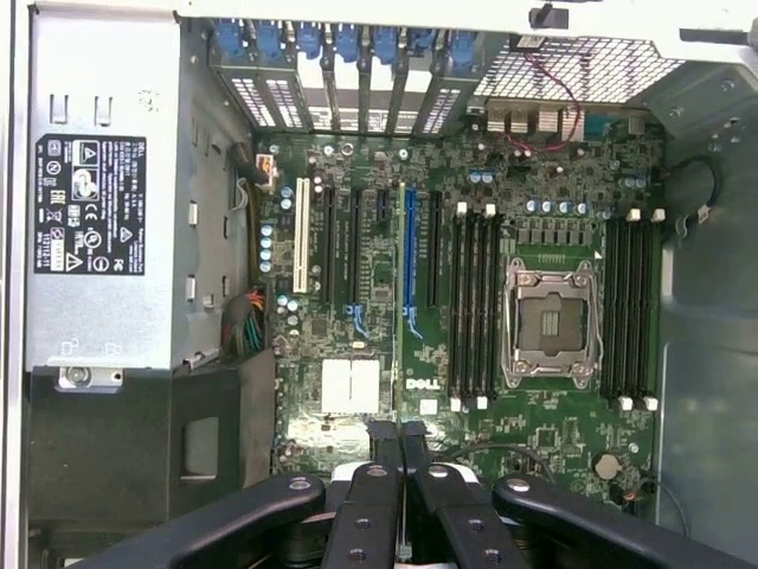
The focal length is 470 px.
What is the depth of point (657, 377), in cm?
37.9
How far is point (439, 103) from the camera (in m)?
0.296
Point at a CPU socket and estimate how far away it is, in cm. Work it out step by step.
Location: (551, 338)
Edges: (550, 376), (554, 272)
Size in pixels = √((554 - 550)² + (376 - 272)²) = 104 px
Physical size ≈ 8.3 cm
Distance = focal length · physical size / size in pixels = 470 · 8.3 / 104 = 37.5 cm
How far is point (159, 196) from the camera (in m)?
0.217
